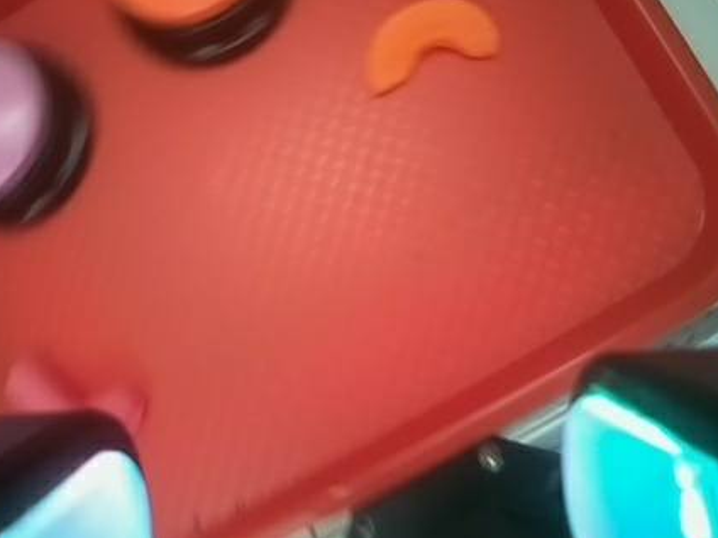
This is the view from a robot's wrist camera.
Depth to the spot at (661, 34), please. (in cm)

~24 cm

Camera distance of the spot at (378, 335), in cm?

~25 cm

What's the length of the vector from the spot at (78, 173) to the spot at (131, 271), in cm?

~5 cm

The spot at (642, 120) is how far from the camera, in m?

~0.25 m

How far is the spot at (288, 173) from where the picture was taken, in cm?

~26 cm

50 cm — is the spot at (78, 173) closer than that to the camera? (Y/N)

Y

